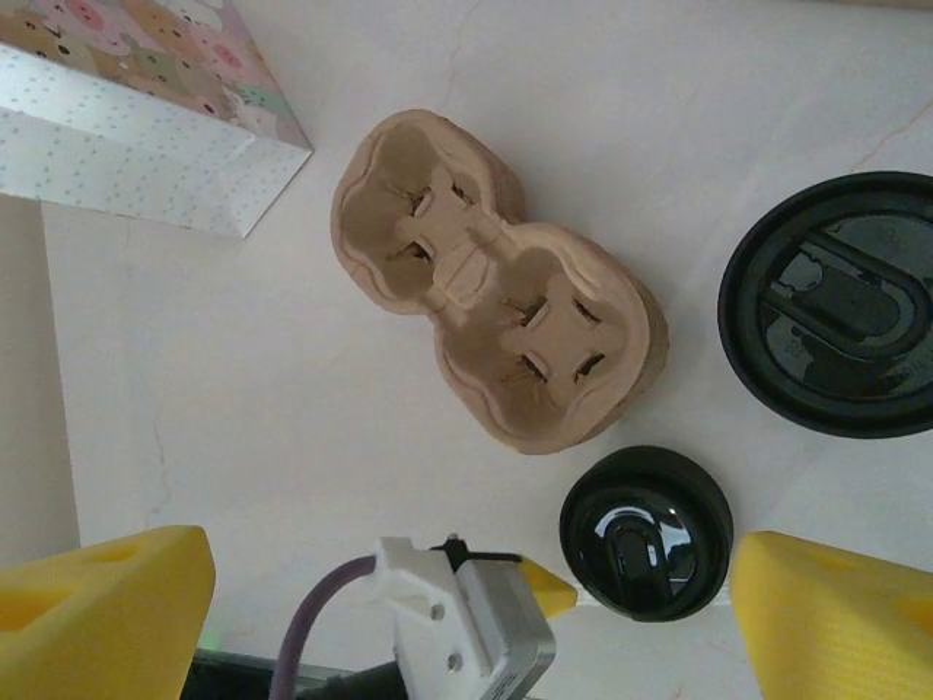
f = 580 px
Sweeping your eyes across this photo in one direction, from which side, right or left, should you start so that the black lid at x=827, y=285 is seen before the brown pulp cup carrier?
right

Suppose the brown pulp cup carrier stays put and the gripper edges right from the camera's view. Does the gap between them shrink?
yes

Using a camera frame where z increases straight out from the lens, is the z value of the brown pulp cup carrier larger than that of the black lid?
yes

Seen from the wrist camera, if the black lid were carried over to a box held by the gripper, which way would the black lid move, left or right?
left

